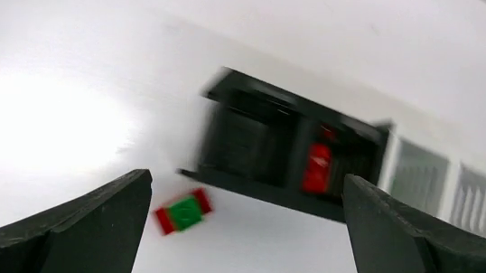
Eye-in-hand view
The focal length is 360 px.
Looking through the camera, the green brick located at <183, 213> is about 0.404 metres away.
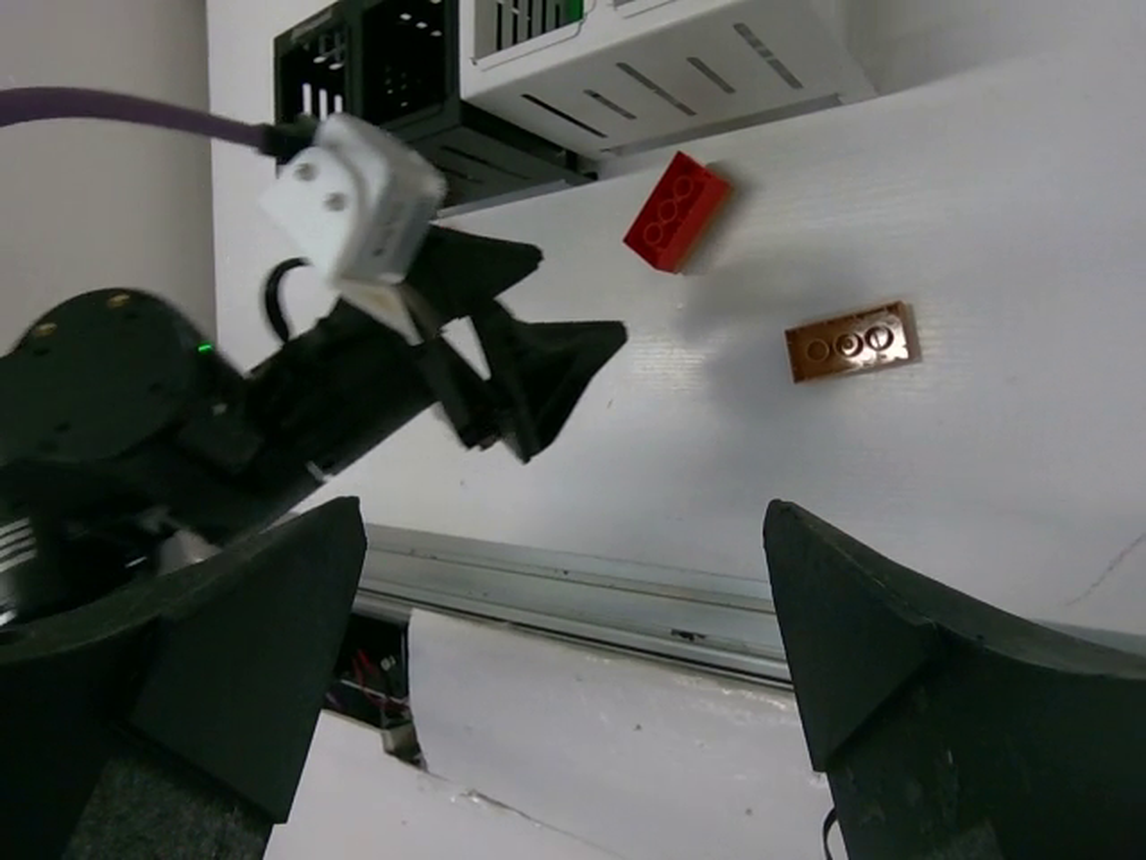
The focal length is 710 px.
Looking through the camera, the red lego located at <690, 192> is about 0.411 metres away.
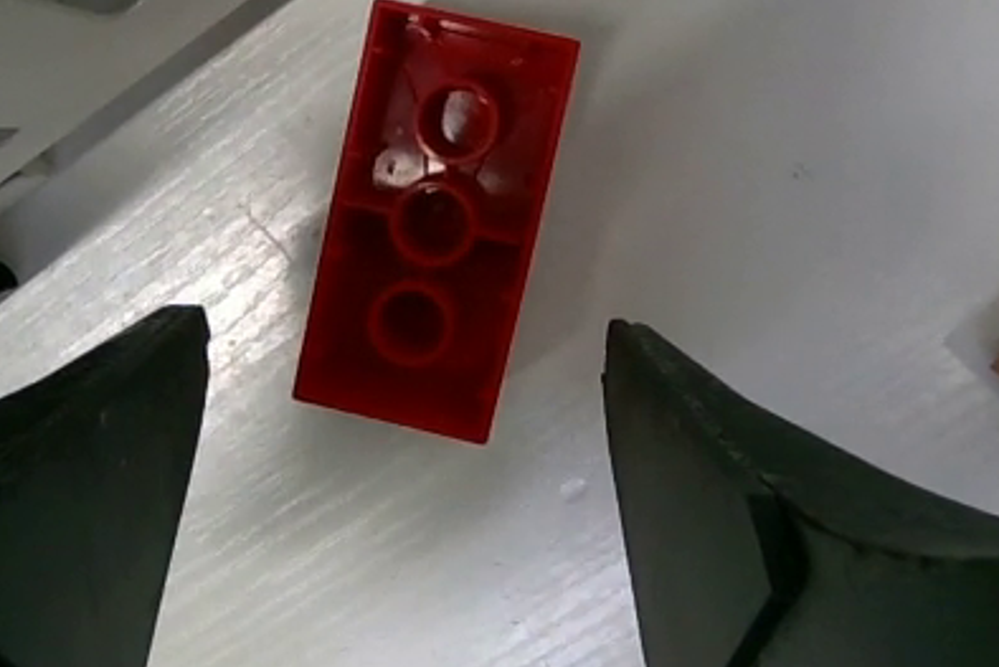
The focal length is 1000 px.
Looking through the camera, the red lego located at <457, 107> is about 0.152 metres away.
